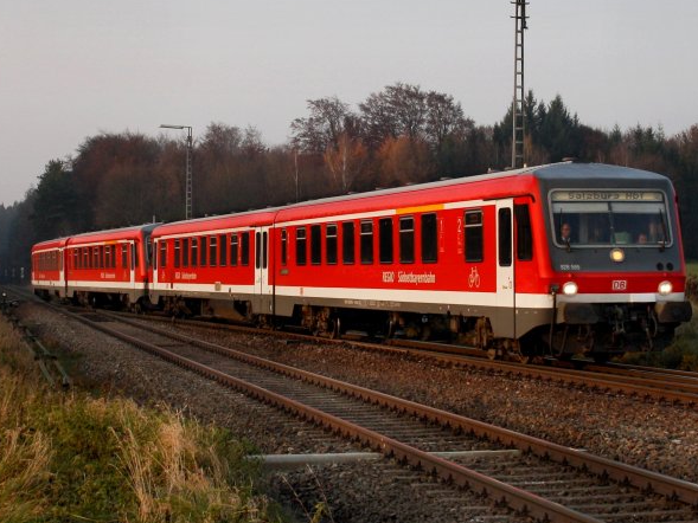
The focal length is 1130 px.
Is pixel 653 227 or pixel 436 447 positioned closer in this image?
pixel 436 447

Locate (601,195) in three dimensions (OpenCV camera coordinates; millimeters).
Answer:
(3655, -954, 16309)

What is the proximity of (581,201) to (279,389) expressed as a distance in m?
5.07

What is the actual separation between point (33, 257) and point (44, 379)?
49240 mm

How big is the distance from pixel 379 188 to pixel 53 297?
1467 inches

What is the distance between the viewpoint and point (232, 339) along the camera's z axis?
1037 inches

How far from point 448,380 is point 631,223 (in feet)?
11.6

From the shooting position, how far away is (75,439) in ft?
29.6

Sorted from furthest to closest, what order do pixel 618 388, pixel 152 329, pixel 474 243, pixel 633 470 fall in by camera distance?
pixel 152 329
pixel 474 243
pixel 618 388
pixel 633 470

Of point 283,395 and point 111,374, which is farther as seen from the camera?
point 111,374

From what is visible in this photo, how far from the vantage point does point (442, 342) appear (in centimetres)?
2286

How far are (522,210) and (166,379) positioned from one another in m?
6.11

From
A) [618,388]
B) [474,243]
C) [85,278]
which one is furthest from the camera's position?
[85,278]

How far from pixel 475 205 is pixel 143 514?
38.3 ft

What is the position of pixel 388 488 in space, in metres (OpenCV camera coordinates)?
(0.32, 1.83, 9.19)

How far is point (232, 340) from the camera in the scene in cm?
2595

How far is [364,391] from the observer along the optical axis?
14.5 meters

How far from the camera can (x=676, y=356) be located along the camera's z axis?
18.8m

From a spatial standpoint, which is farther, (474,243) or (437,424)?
(474,243)

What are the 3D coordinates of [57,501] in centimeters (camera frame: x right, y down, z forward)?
(-179, 147, 696)

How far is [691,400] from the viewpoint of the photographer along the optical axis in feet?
43.2

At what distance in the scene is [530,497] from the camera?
26.6 ft

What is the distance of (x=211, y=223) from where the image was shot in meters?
31.0
